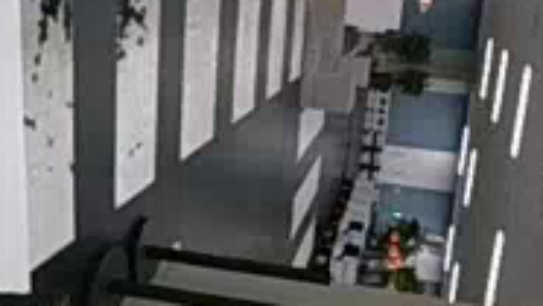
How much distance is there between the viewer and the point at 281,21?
207.48 inches

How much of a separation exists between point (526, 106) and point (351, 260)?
3.539 metres

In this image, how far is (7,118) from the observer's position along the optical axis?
629 mm

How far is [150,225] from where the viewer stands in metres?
3.049

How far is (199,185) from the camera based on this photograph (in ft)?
12.301

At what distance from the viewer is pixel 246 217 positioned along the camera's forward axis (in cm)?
504.3

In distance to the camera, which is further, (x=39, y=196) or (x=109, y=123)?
(x=109, y=123)

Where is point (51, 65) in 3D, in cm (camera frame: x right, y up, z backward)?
(-70.6, 28.4, -205.1)

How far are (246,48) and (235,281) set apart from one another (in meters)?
1.742

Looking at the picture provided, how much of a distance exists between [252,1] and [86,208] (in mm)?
2327

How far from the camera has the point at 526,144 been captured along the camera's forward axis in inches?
304.97

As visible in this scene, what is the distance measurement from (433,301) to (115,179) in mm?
1636

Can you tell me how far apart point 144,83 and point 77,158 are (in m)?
0.604

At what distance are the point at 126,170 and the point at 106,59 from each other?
0.533m

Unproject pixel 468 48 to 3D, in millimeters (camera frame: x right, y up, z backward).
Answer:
(3966, 2121, -12515)

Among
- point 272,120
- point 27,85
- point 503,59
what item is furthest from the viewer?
point 503,59

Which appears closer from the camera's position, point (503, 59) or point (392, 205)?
point (503, 59)

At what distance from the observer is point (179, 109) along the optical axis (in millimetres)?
3252

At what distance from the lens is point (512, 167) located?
27.891 ft

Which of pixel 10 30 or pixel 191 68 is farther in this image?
pixel 191 68

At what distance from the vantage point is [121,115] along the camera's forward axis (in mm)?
2591

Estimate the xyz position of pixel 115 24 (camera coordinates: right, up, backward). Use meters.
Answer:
(-0.599, 0.497, -2.442)

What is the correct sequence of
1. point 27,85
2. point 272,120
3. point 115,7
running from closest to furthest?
1. point 27,85
2. point 115,7
3. point 272,120
